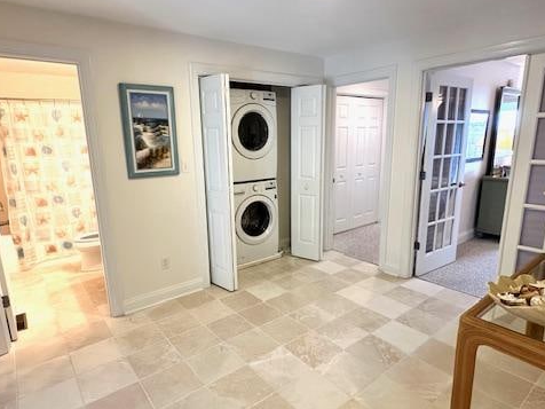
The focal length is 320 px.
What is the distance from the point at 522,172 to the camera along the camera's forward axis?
2.46 m

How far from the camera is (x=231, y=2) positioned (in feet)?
6.79

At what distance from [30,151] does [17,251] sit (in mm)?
1148

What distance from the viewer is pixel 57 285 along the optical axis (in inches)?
125

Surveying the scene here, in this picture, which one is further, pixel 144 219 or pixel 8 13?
pixel 144 219

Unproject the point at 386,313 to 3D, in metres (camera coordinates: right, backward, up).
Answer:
(0.93, -2.62, -0.89)

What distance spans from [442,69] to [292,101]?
57.5 inches

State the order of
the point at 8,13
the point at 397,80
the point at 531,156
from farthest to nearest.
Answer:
the point at 397,80
the point at 531,156
the point at 8,13

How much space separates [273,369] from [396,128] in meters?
2.41

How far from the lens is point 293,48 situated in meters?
3.24

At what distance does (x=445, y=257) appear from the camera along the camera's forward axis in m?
3.59

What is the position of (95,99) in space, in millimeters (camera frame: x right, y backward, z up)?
(-1290, -2295, 766)

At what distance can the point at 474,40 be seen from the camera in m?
2.53

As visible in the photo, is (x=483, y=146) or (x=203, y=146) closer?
(x=203, y=146)

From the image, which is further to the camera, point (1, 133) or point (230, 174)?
point (1, 133)

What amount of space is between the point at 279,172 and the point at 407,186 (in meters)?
1.50

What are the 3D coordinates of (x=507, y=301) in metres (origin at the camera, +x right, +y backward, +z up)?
(0.93, -1.29, -0.39)

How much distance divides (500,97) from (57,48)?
16.0ft

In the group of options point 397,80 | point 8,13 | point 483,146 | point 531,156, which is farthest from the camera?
point 483,146

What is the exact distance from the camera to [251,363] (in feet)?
6.71

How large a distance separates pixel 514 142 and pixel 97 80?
3152 mm

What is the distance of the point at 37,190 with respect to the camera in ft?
12.0

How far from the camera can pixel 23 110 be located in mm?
3495
